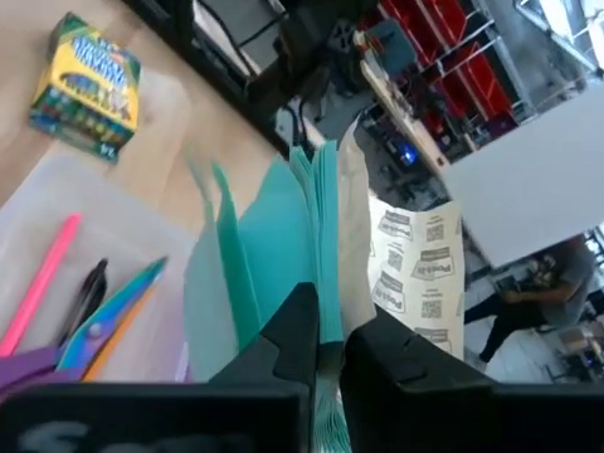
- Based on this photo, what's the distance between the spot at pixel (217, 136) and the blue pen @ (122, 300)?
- approx. 0.273 m
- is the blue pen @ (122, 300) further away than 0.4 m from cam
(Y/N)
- N
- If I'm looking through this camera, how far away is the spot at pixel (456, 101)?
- approx. 3.944 m
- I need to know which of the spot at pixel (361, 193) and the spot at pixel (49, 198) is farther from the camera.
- the spot at pixel (49, 198)
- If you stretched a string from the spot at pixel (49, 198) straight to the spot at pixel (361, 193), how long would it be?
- approx. 0.240 m
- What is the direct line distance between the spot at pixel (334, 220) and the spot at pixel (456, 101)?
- approx. 4.276 m
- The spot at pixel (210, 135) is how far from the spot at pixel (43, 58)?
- approx. 0.187 m
